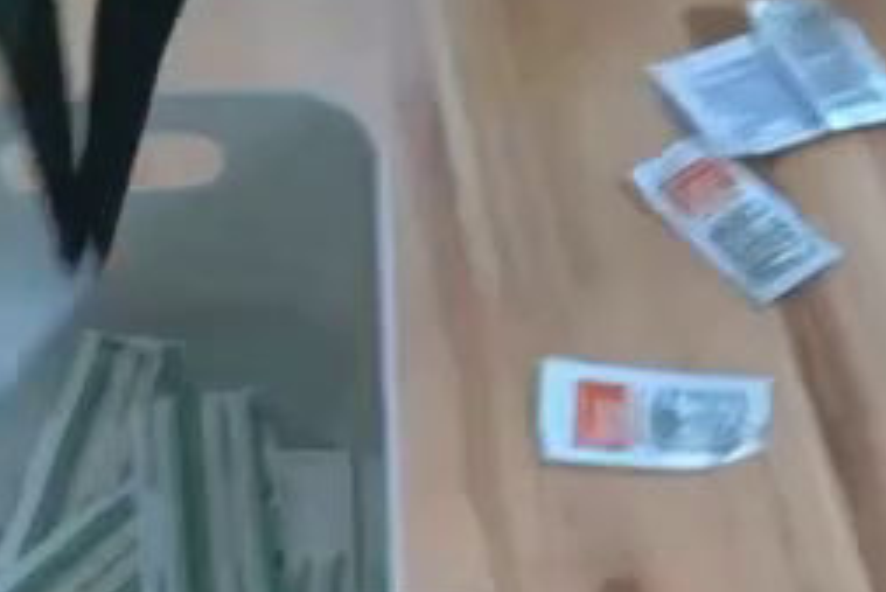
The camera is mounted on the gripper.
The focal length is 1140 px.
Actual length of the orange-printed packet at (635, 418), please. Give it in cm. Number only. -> 6.3
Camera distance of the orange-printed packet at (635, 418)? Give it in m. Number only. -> 0.320
